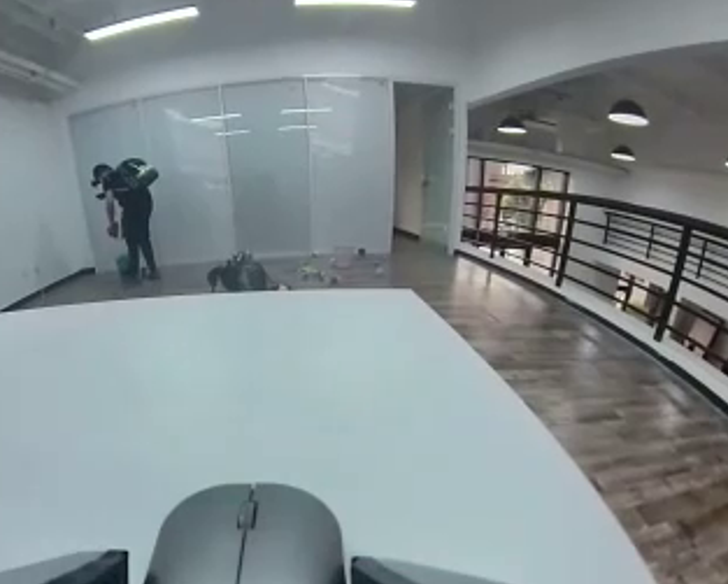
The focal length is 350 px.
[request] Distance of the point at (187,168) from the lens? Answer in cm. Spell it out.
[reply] Four hundred six centimetres
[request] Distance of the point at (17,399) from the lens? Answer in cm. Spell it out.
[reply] Sixteen centimetres
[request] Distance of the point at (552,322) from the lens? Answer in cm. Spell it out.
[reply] Two hundred seventy-two centimetres
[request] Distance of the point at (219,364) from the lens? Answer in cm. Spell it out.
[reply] Twenty-four centimetres
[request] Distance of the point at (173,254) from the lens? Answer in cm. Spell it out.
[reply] Four hundred twenty-four centimetres
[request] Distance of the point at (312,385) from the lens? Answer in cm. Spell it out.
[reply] Twenty-two centimetres
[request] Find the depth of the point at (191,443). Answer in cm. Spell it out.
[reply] Fifteen centimetres
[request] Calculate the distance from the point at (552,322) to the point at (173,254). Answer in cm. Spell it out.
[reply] Four hundred seventeen centimetres
